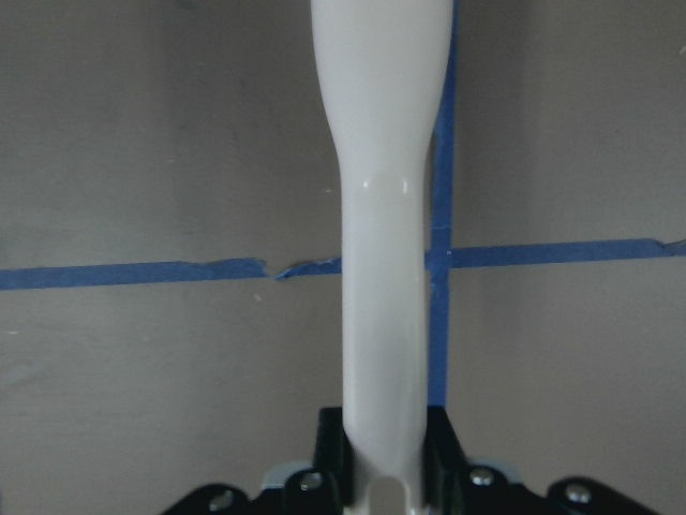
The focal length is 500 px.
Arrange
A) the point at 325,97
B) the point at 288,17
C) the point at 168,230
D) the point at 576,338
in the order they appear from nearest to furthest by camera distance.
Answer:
the point at 325,97, the point at 288,17, the point at 168,230, the point at 576,338

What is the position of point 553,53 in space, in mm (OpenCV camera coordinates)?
(87, -86, 212)

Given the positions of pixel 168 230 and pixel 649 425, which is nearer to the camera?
pixel 168 230

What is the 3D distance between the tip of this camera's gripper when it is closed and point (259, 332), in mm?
102

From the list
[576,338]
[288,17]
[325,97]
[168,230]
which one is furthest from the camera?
[576,338]

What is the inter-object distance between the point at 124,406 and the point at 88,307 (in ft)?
0.181

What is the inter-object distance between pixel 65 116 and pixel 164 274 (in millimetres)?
80

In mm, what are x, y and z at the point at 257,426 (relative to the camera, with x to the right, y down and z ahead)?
(-48, 89, 257)

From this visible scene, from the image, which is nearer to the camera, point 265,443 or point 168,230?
point 168,230

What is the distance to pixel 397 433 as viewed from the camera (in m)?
0.140

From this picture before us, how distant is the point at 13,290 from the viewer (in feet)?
0.765

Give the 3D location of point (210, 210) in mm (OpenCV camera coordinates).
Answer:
(-63, -20, 226)

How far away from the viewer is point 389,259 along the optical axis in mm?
141

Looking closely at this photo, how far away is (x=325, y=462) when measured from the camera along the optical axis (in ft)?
0.405

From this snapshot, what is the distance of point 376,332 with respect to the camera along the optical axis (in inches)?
5.52

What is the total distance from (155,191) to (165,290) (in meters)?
0.047

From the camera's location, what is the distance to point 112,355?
24.4 cm

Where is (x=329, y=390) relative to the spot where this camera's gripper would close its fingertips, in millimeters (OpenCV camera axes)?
(-21, 9, 93)

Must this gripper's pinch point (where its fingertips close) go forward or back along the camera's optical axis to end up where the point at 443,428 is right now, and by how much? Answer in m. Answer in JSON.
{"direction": "back", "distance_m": 0.018}

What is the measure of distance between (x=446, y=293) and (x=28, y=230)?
0.645ft

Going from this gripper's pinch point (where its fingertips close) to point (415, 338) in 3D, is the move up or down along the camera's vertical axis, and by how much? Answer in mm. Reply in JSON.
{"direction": "up", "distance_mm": 36}

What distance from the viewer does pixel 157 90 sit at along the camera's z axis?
0.211 meters

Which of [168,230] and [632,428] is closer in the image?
[168,230]

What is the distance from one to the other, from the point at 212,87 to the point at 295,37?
0.134 feet

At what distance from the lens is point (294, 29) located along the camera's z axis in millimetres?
206

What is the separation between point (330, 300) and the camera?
0.787 ft

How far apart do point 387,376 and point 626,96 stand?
172 mm
